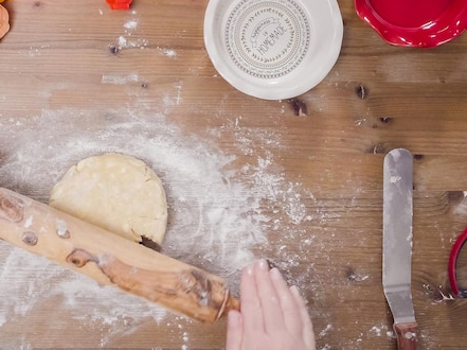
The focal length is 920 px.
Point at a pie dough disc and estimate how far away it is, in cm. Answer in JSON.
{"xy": [114, 196], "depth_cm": 93.4}
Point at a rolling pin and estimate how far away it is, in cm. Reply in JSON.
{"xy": [104, 256], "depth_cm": 87.8}
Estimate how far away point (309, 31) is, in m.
0.966
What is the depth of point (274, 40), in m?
0.968
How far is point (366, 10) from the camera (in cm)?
92.0
